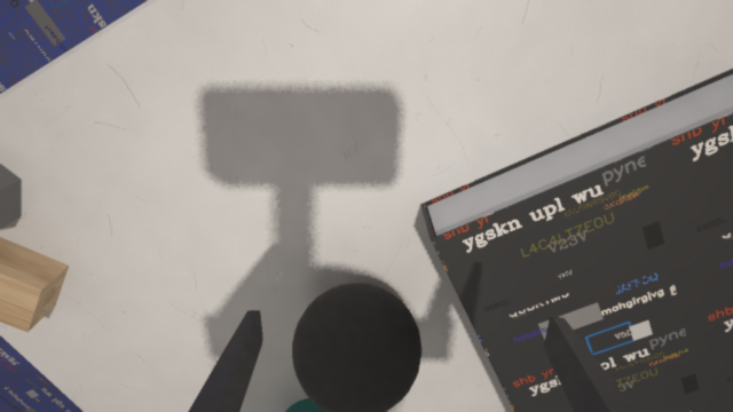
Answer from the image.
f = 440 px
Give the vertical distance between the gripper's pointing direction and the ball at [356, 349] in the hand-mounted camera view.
4.4 cm down
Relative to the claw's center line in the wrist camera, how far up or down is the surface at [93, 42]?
6.3 cm up
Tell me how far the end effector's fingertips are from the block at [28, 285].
17.4 cm
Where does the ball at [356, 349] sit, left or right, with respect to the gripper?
left
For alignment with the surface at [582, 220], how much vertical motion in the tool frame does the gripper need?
0.3 cm up
